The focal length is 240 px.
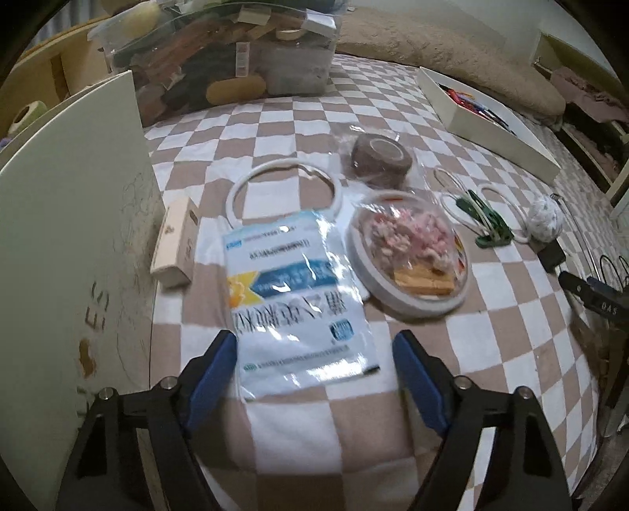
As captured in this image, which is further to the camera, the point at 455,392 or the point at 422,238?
the point at 422,238

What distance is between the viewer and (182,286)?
0.413ft

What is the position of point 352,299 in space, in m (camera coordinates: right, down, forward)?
(0.021, 0.015, 0.122)

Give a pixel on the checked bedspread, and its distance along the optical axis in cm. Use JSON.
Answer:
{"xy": [511, 314], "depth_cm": 13.0}

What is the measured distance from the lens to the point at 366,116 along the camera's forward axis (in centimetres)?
26.1

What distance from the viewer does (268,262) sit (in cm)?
12.4

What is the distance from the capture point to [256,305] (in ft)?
0.373

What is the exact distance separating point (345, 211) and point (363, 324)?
0.252 feet

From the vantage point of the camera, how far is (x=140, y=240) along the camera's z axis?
0.344 feet

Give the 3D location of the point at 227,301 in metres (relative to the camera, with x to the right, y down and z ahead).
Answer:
(-0.045, 0.017, 0.123)

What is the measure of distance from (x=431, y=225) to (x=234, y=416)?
0.494 ft

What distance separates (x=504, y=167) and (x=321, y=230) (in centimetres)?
34.3

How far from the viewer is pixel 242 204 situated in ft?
0.530

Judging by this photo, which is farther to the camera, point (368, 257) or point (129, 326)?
point (368, 257)

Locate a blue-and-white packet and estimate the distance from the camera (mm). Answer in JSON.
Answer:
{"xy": [293, 298], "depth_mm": 117}

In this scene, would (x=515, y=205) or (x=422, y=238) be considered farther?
(x=515, y=205)

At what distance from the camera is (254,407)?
9.6 cm

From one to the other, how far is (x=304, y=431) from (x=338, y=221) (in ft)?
0.397

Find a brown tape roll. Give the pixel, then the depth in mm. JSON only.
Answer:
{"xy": [381, 158], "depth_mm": 163}

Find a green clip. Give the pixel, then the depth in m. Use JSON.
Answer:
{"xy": [493, 221], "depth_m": 0.160}

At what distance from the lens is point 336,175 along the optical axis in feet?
0.596

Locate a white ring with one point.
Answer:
(284,188)
